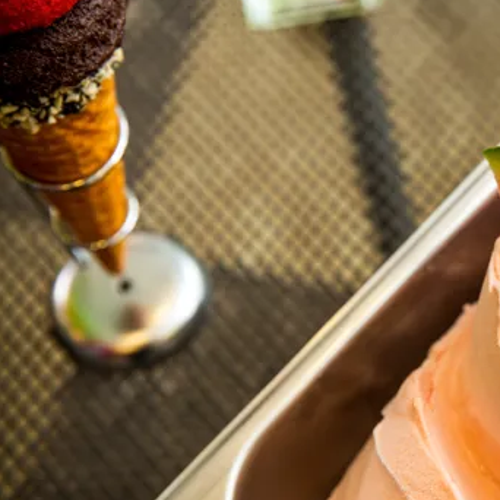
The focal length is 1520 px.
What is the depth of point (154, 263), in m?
0.63
